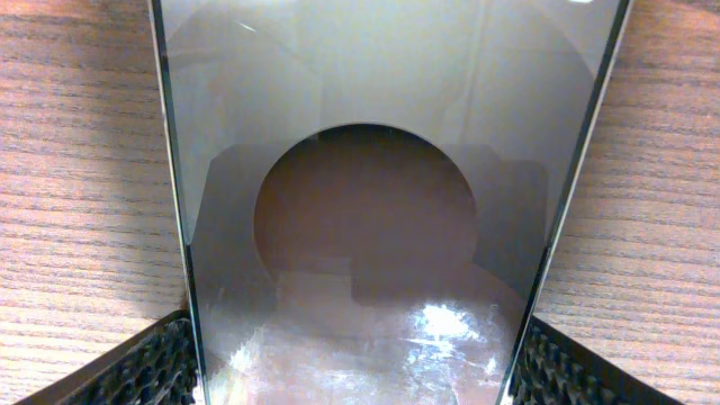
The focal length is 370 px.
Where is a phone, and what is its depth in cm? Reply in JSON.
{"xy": [378, 119], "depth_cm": 7.2}
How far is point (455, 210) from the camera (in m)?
0.079
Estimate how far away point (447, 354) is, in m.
0.092
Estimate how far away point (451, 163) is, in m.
0.075
